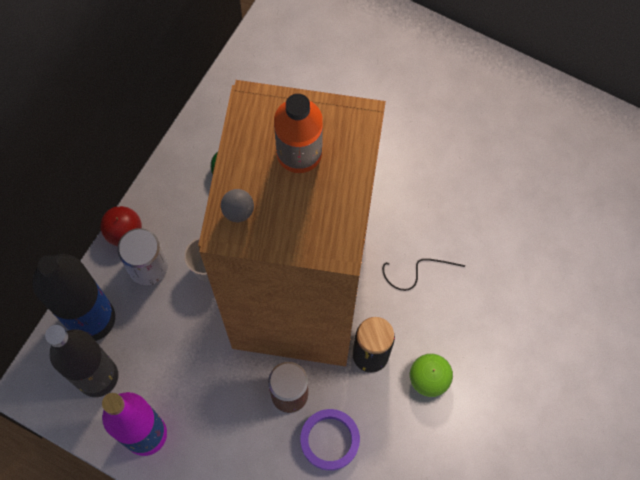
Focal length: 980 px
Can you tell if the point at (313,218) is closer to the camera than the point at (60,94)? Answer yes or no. Yes.
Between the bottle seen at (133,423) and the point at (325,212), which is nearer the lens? The point at (325,212).
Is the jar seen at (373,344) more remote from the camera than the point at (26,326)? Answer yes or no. No.
